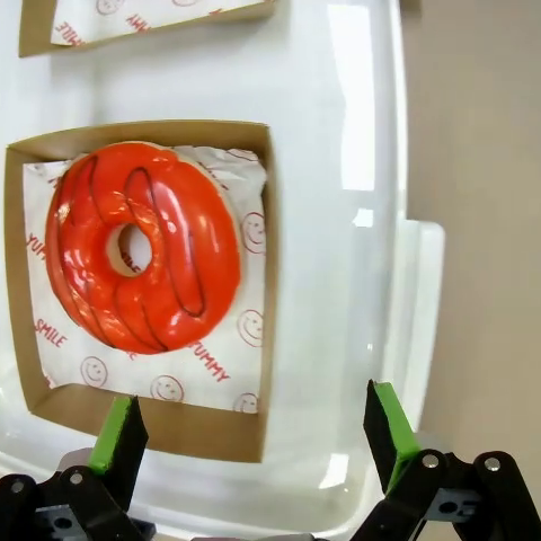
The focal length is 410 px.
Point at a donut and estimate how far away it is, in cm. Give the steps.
Pixel: (156, 310)
Edge pixels: (143, 142), (143, 353)
Span in pixels = 353 - 142 = 211 px
True span ≈ 8.8 cm
Distance from the camera = focal length × true span / span in pixels = 410 × 8.8 / 211 = 17.1 cm
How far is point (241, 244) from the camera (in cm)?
18.0
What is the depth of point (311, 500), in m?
0.19
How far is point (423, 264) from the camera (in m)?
0.14
